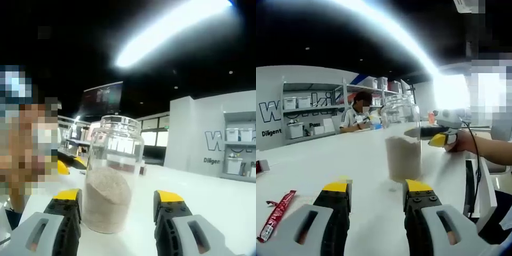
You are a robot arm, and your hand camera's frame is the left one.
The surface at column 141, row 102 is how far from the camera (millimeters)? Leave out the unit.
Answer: 3899
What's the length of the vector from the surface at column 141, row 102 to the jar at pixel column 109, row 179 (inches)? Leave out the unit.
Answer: 154.9
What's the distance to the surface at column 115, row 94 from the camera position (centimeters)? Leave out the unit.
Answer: 105.7
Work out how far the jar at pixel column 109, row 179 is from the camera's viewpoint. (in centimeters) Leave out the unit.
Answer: 11.3
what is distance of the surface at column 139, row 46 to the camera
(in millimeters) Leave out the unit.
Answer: 1535
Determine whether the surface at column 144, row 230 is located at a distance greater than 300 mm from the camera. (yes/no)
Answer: no
